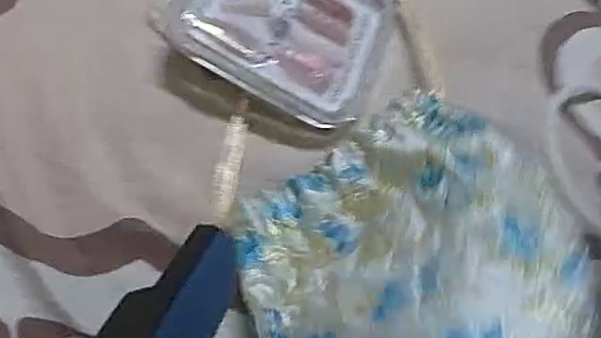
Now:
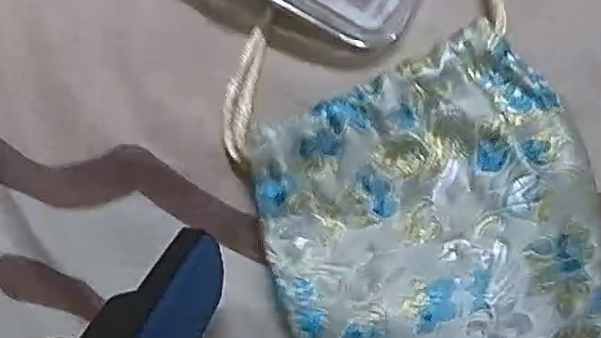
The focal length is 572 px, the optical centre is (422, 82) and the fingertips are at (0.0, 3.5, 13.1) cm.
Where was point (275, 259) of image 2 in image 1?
[256, 306]
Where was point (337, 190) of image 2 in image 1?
[304, 242]
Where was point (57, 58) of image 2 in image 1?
[57, 138]
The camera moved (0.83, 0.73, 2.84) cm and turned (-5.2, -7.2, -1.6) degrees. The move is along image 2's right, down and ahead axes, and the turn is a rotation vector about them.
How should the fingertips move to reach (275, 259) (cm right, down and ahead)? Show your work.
Same point in image 1: (256, 306)
Lens distortion: too large to triangulate
Depth ≈ 12.8 cm
Right of the camera ≈ -3.5 cm
Down from the camera ≈ 4.2 cm
Offset = (right, down, depth) - fingertips = (-3.5, 4.2, 12.8) - (0.0, 3.5, 13.1) = (-3.5, 0.7, -0.3) cm
Between the fingers? maybe
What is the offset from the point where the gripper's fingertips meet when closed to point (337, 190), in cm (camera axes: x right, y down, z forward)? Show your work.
Same point in image 1: (304, 242)
Lens distortion: too large to triangulate
Depth ≈ 13.6 cm
Right of the camera = (x - centre x) * depth / focal length = (337 - 422) * 13.6 / 572 = -2.0 cm
Down from the camera = (y - centre y) * depth / focal length = (190 - 82) * 13.6 / 572 = 2.6 cm
Offset = (right, down, depth) - fingertips = (-2.0, 2.6, 13.6) - (0.0, 3.5, 13.1) = (-2.0, -0.9, 0.5) cm
Between the fingers? maybe
